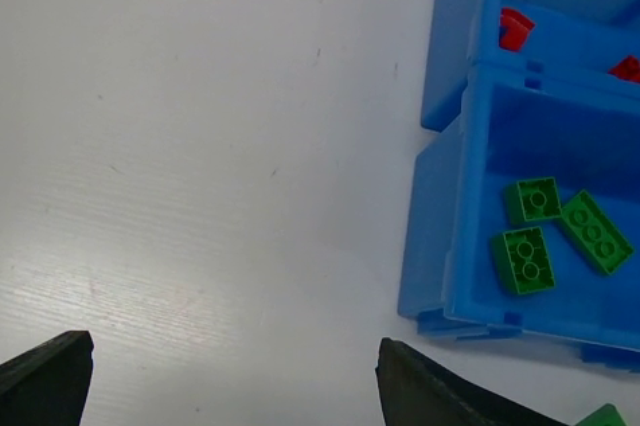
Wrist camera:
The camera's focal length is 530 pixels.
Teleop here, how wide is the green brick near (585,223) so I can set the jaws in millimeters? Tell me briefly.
34 mm or so.

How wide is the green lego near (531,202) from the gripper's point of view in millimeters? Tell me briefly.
Approximately 38 mm.

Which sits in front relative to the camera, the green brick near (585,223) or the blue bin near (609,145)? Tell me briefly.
The blue bin.

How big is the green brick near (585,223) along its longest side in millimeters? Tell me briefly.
around 64 mm

